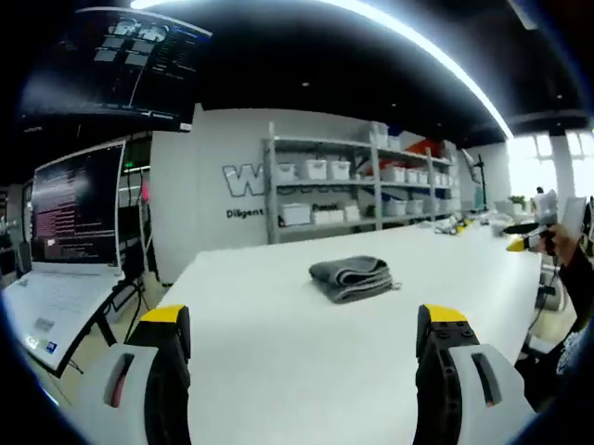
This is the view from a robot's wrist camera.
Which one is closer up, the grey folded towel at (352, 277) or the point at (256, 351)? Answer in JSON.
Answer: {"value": "point at (256, 351)"}
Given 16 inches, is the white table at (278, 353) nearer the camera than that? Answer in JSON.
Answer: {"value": true}
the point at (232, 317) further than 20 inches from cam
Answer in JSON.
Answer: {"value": false}
